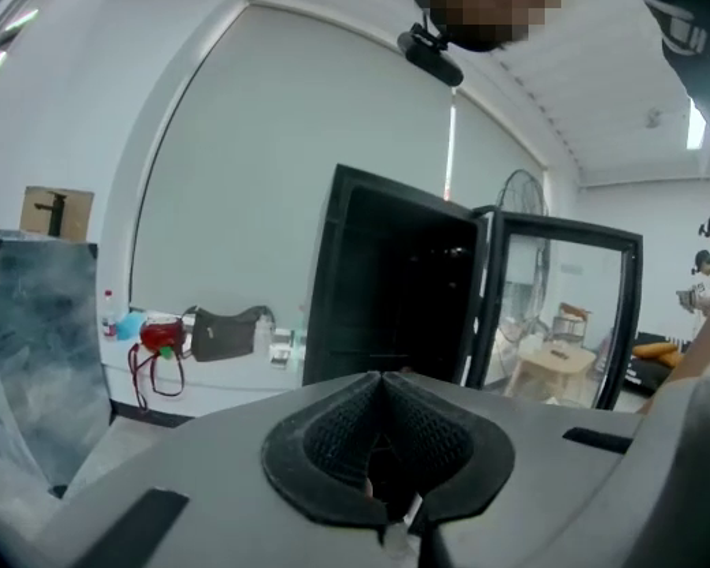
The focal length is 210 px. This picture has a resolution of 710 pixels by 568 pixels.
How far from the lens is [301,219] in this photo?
40.09 inches

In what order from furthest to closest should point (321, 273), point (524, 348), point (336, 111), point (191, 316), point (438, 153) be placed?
point (438, 153), point (336, 111), point (191, 316), point (524, 348), point (321, 273)

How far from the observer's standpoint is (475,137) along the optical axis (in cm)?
135.5

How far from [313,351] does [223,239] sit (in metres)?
0.85

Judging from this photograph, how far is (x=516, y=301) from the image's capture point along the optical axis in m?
0.39

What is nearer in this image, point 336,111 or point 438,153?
point 336,111

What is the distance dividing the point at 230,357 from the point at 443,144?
1.88 m

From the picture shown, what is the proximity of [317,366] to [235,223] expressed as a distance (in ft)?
2.88

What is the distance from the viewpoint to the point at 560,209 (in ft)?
5.78

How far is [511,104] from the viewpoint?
4.039ft

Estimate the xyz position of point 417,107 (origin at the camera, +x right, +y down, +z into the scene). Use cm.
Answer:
(42.5, -127.7, 114.0)

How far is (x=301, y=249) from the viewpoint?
1043mm

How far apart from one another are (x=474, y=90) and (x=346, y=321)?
85.91 inches

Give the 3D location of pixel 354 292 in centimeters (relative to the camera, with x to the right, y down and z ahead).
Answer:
(-0.2, 3.0, 67.9)

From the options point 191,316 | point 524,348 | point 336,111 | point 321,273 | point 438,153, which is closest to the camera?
point 321,273

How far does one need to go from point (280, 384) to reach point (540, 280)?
1.04 metres

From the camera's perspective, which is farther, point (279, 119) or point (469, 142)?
point (469, 142)

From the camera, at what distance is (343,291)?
0.66m

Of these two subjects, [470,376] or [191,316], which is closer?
[470,376]

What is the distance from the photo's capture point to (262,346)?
3.213 ft

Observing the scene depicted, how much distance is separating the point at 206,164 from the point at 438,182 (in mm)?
1423

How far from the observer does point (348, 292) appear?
670mm

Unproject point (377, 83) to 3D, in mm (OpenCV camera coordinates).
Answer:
(122, -1340, 1019)
